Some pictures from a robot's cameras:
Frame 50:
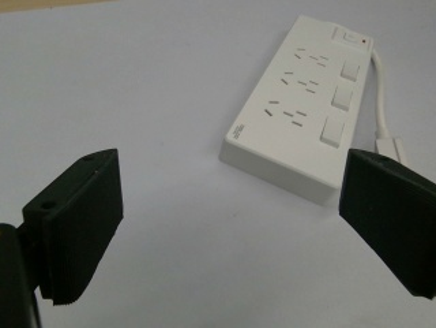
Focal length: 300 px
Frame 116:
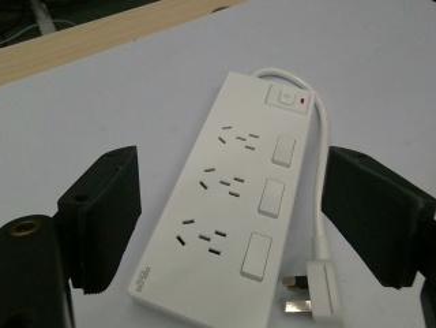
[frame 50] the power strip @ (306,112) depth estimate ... 23 cm
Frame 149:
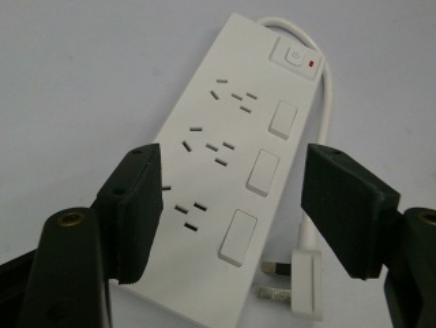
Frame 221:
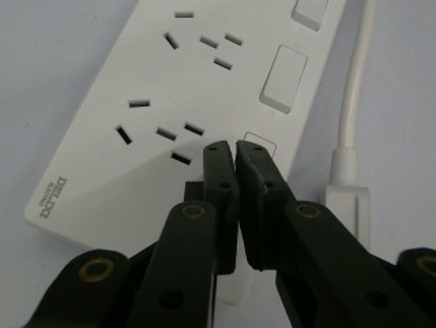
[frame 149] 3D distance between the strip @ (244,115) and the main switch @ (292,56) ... 7 cm
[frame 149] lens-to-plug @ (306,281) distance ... 15 cm
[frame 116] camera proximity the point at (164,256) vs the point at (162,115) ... the point at (164,256)
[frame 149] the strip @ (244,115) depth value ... 20 cm
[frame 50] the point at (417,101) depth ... 30 cm
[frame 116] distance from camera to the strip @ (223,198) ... 21 cm
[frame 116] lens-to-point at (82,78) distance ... 31 cm
